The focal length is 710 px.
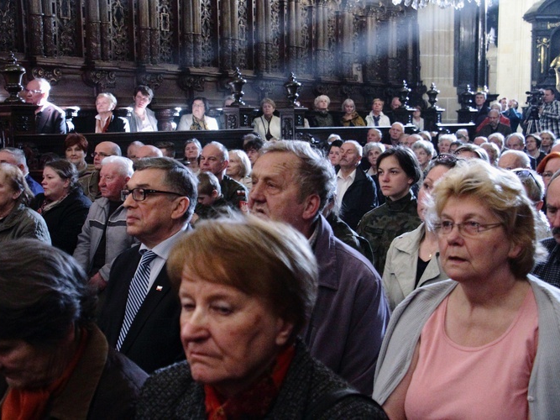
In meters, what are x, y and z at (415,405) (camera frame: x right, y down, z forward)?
(0.39, 0.56, 2.04)

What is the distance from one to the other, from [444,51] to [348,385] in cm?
1765

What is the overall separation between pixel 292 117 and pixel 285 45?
13.7 feet

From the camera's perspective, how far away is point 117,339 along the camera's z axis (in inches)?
108

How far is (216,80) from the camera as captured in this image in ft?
41.7

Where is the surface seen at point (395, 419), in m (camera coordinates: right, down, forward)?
(0.34, 0.62, 2.10)

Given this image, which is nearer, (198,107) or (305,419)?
(305,419)

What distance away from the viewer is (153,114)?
1007 cm

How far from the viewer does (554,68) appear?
26490mm

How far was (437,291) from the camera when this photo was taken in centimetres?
224

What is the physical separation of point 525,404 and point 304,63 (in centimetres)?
1321

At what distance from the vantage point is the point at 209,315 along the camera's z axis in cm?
138

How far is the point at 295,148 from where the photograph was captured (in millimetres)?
2732

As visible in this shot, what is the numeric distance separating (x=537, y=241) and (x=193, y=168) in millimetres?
5639

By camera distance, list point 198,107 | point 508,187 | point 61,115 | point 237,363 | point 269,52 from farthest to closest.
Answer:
point 269,52 → point 198,107 → point 61,115 → point 508,187 → point 237,363

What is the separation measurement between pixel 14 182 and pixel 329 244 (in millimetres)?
2624

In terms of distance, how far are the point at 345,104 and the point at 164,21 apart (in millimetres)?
3462

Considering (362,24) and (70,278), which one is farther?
(362,24)

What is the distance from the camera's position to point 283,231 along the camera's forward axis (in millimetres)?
1468

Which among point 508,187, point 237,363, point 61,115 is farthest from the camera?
point 61,115

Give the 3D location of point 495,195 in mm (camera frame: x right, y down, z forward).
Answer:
(634, -43, 2071)

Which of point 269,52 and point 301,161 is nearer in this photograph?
point 301,161

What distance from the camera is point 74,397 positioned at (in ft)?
5.24
